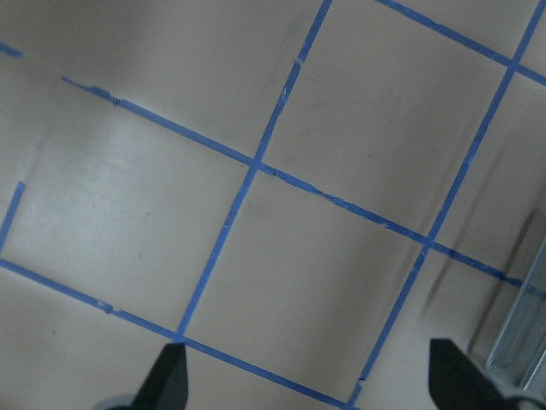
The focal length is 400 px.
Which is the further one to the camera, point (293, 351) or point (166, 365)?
point (293, 351)

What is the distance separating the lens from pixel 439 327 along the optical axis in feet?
1.672

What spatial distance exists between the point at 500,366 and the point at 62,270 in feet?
1.856

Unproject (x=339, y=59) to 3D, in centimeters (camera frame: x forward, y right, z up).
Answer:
(47.6, 7.9, 17.3)

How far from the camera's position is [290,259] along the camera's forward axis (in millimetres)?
499

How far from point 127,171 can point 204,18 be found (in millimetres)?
203

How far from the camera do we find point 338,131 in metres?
0.484

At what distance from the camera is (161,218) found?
49.2cm

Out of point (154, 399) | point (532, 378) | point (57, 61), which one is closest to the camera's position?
point (154, 399)

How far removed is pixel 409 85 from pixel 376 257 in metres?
0.213

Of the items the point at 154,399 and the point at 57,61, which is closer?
the point at 154,399

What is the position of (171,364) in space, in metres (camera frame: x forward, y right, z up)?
(0.129, -0.033, -0.051)

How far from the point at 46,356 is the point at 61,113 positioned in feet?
0.999

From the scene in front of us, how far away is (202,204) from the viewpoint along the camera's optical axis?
0.490m

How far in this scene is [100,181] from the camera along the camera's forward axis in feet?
1.596

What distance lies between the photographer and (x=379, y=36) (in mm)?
475

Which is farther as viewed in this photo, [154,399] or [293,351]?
[293,351]

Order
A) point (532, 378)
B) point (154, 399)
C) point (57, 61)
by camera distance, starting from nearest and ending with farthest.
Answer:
point (154, 399) < point (57, 61) < point (532, 378)

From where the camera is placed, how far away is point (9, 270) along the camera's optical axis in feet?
1.624

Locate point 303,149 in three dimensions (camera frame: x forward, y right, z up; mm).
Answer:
(486, 37, 68)

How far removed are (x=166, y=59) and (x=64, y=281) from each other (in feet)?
0.982

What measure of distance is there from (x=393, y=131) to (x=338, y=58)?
11.1 centimetres

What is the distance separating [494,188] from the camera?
0.493 meters
